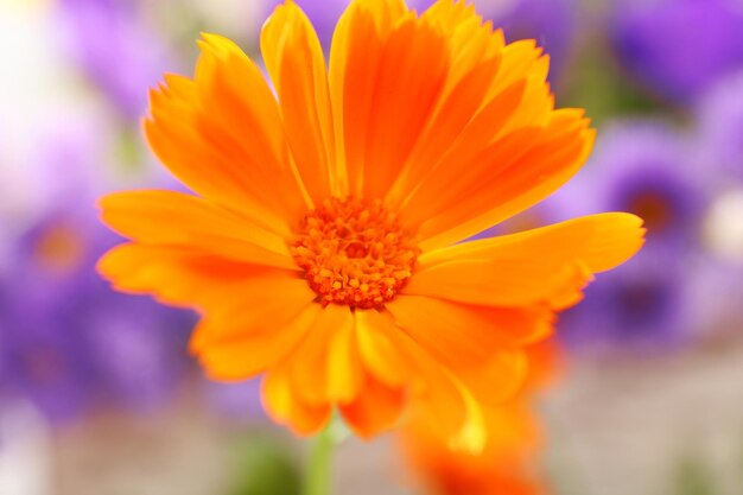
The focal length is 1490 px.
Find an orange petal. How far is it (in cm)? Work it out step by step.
Pixel: (531, 264)
Opposite edges: (405, 290), (642, 240)
Size in the image = √((642 − 405)² + (290 − 240)²) = 242 px
True size ≈ 2.6 cm
Distance from the camera = focal length × true size ÷ size in the image = 1490 × 2.6 ÷ 242 = 16.0 cm
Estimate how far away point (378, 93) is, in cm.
16.7
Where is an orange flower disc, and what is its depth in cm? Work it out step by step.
Pixel: (354, 253)
Opposite edges: (297, 232), (412, 273)
Size in the image = √((412 − 297)² + (273 − 232)²) = 122 px
True size ≈ 1.4 cm
Distance from the camera = focal length × true size ÷ size in the image = 1490 × 1.4 ÷ 122 = 17.1 cm
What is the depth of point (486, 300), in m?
0.16
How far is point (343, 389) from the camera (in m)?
0.15
